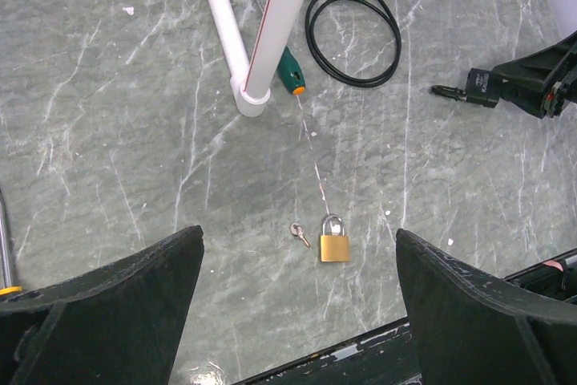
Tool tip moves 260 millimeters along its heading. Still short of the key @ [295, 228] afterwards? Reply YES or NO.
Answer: NO
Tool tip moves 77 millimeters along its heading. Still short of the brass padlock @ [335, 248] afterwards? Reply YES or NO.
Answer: YES
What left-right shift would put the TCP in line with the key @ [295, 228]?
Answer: left: 0.016 meters
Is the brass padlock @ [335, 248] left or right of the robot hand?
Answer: right
